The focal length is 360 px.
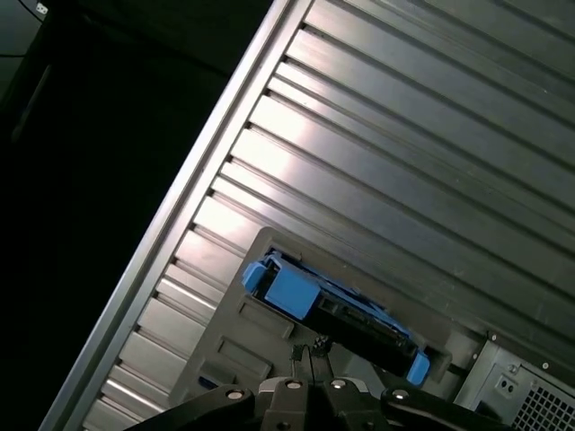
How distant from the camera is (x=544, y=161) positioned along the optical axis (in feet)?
1.183

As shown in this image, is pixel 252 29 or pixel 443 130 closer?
pixel 443 130

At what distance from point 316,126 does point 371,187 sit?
0.084 meters

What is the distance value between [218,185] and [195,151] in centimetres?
4.2

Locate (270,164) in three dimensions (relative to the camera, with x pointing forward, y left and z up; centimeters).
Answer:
(36.5, 1.7, 5.6)

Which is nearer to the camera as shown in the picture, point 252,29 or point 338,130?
point 338,130

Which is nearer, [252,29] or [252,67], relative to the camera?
[252,67]

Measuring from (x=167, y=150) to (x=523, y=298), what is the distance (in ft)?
3.600

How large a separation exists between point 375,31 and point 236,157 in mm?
194

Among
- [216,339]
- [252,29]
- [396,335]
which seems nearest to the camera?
[396,335]

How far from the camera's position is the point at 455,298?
35.9 centimetres

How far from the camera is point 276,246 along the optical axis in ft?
1.105

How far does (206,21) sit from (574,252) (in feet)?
4.073

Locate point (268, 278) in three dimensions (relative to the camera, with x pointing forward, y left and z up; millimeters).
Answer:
(205, 11, -34)

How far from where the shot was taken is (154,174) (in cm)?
118.9

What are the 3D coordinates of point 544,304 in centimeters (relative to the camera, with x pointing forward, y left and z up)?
(35.8, -26.1, -8.7)

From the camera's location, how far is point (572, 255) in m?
0.359

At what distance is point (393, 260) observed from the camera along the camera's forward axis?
1.185 feet

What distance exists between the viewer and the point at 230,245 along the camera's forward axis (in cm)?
36.3

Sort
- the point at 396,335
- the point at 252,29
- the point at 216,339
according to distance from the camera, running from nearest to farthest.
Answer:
1. the point at 396,335
2. the point at 216,339
3. the point at 252,29

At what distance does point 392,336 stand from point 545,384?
174 mm

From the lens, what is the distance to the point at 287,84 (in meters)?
0.367

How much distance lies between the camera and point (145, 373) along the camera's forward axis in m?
0.360
